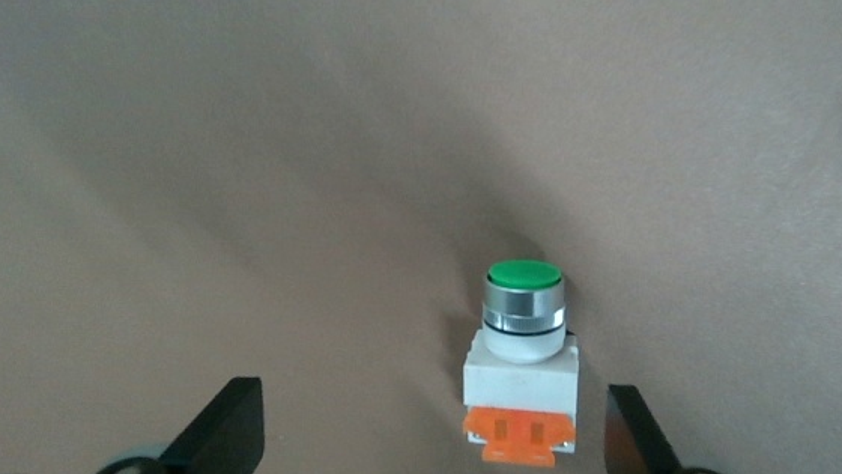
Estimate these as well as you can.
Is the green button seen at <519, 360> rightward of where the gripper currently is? yep
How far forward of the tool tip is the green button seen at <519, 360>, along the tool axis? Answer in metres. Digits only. 0.020
